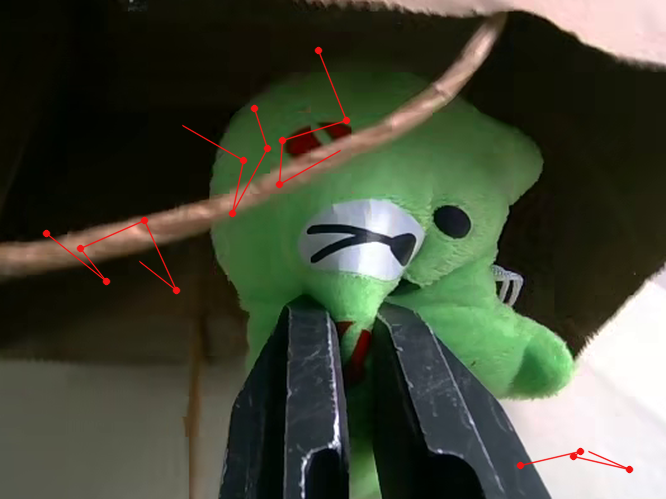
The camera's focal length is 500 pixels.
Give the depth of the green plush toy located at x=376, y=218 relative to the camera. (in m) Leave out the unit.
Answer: 0.087
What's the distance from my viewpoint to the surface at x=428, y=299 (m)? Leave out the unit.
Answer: 0.100
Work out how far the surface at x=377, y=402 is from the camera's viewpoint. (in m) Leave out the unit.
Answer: 0.081
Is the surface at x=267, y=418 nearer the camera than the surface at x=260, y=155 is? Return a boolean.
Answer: true
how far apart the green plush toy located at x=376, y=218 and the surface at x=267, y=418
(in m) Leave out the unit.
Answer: 0.039
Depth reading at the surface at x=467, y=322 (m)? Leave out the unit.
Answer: 0.100
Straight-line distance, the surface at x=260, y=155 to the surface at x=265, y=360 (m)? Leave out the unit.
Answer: 0.040
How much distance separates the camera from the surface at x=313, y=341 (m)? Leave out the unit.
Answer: 0.075
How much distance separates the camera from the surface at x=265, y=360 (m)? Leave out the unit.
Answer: 0.074
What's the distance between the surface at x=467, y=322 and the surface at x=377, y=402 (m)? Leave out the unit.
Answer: 0.028
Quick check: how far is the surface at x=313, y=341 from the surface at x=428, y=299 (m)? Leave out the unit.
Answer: 0.033
